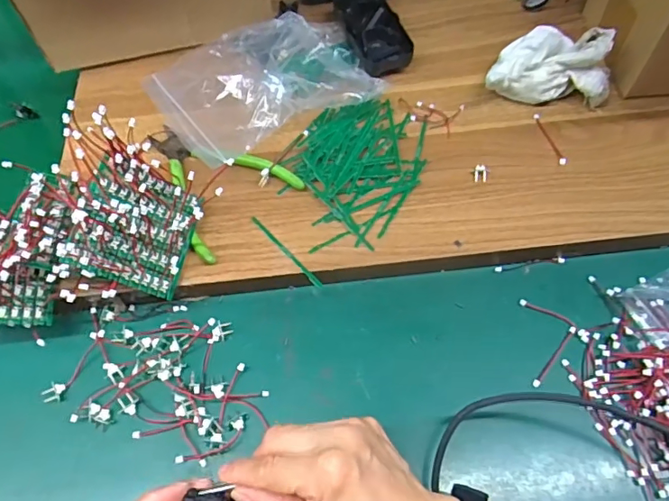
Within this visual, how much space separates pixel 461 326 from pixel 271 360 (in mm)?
151

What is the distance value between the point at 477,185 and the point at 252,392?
24.9cm

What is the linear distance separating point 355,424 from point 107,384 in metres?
0.203

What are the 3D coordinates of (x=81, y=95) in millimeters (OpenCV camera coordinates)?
(-253, -155, 509)

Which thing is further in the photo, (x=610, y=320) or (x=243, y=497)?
(x=610, y=320)

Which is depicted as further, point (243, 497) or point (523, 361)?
point (523, 361)

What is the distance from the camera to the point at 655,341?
1.249 ft

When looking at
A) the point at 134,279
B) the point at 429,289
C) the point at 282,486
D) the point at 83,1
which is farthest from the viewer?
the point at 83,1

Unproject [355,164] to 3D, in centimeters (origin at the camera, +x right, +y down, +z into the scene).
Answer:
(1.8, -7.4, 43.9)

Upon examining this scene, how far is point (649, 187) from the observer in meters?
0.429

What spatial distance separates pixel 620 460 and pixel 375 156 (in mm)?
294

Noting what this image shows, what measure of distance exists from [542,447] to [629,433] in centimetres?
6.2

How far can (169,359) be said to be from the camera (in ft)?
1.284

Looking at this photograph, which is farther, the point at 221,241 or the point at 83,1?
the point at 83,1

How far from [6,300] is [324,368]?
0.771 ft

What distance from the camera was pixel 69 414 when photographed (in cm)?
37.7

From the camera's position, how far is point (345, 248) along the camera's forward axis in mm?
407

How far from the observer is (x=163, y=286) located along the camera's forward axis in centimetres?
38.3

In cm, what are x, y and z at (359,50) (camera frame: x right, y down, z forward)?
(2.4, -19.5, 49.7)

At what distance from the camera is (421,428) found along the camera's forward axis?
14.56 inches

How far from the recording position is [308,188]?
1.413 ft

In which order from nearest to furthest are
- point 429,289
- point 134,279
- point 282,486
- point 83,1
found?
1. point 282,486
2. point 134,279
3. point 429,289
4. point 83,1

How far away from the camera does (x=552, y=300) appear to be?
40.6 cm
